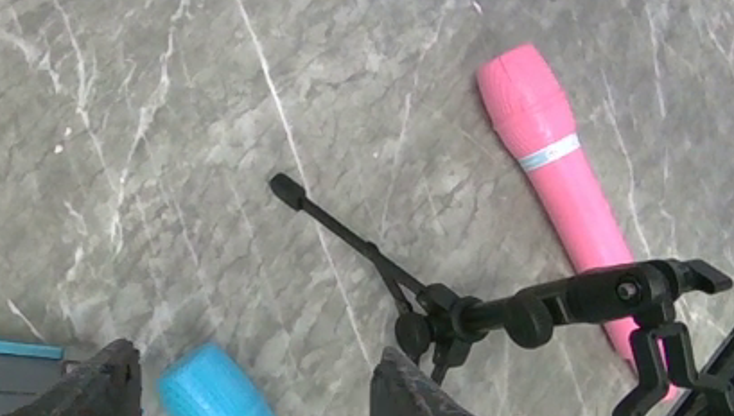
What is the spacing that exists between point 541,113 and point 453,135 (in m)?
0.053

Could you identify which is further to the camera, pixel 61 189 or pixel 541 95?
pixel 541 95

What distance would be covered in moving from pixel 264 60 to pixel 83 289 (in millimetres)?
167

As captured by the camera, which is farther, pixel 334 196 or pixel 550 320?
pixel 334 196

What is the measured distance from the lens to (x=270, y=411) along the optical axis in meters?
0.369

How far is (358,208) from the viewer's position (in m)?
0.452

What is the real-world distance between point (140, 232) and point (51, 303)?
0.059m

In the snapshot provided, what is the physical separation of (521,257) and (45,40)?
304mm

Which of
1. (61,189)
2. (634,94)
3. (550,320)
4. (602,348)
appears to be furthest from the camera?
(634,94)

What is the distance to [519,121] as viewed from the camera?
18.66 inches

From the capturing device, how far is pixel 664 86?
57.3 centimetres

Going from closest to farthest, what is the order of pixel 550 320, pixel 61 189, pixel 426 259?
pixel 550 320
pixel 61 189
pixel 426 259

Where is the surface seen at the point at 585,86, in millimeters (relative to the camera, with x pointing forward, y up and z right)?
(543, 80, 145)

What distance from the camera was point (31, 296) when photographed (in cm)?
36.7

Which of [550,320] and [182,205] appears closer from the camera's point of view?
[550,320]

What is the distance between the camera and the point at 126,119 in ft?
1.338

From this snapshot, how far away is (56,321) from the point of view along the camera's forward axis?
37.0cm

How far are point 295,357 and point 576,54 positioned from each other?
28.7cm

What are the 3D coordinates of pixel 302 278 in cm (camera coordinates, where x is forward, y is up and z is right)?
(42.8, -4.0, -3.7)

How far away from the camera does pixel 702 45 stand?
0.597 m

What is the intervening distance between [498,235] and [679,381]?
21.9 centimetres

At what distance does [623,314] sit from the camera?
0.938 ft

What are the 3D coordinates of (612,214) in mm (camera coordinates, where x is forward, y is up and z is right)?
(487, -5, 147)
